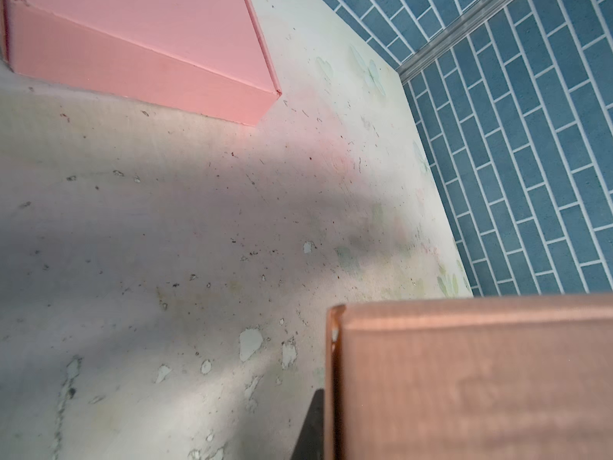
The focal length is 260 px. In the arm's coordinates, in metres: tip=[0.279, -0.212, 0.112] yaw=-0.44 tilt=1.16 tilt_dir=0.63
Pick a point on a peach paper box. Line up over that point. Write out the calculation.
Peach paper box: pixel (178, 52)
Where the gripper would land: (202, 398)
Offset right in the picture ≈ -0.075 m
Offset up in the picture ≈ 0.175 m
Picture right, in the arm's axes = (cos(yaw), sin(yaw)) = (cos(-0.44), sin(-0.44)) = (0.905, -0.426)
Picture up, in the arm's axes = (-sin(yaw), cos(yaw)) = (0.426, 0.905)
Move = offset right × picture right + offset up × picture up = -0.075 × (0.905, -0.426) + 0.175 × (0.426, 0.905) = (0.007, 0.190) m
Goal = tip + move = (0.279, -0.212) + (0.007, 0.190) = (0.286, -0.022) m
Distance to move = √(0.007² + 0.190²) = 0.190 m
Already lined up (within 0.02 m)? 0.190 ≥ 0.02, so no
